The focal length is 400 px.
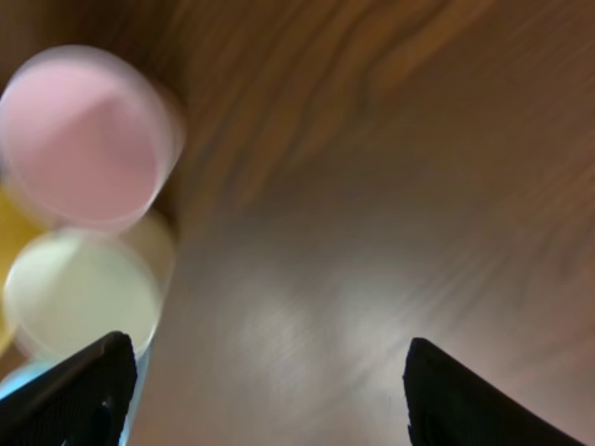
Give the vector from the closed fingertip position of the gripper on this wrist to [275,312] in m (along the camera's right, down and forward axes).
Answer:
(-0.008, 0.030, 0.195)

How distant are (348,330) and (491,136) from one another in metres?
0.16

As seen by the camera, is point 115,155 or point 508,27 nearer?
point 115,155

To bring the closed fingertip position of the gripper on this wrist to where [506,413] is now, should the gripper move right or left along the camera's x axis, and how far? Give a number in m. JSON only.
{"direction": "right", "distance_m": 0.040}

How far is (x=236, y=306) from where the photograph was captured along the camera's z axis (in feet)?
0.94

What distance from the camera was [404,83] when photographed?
0.804 ft

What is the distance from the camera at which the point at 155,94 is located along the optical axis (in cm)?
24.0

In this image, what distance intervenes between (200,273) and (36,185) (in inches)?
4.99

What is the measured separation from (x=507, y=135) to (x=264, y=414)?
26.5 centimetres

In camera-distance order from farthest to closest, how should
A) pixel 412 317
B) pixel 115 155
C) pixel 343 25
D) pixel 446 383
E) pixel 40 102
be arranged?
pixel 412 317 → pixel 343 25 → pixel 115 155 → pixel 40 102 → pixel 446 383

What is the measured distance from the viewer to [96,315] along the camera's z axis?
0.650 ft

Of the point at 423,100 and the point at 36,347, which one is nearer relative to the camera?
the point at 36,347

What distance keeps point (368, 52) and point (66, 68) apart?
6.41 inches

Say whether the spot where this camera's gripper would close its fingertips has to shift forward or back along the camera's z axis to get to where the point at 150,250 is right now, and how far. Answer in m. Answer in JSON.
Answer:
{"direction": "forward", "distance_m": 0.120}

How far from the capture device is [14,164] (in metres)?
0.17

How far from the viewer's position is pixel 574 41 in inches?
9.54

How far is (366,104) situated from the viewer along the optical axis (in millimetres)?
248

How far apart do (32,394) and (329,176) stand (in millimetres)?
217

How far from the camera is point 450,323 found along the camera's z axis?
29.8cm

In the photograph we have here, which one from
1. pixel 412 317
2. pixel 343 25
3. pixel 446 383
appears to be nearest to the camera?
pixel 446 383

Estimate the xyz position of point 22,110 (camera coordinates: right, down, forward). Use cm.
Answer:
(-11.9, -4.9, 16.4)

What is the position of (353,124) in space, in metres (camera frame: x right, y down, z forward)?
(0.034, -0.061, 0.251)

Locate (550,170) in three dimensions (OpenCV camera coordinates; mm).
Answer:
(159, -33, 266)

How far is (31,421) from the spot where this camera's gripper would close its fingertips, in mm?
50

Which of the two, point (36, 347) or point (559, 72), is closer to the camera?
point (36, 347)

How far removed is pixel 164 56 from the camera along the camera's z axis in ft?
0.77

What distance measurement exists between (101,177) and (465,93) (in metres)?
0.21
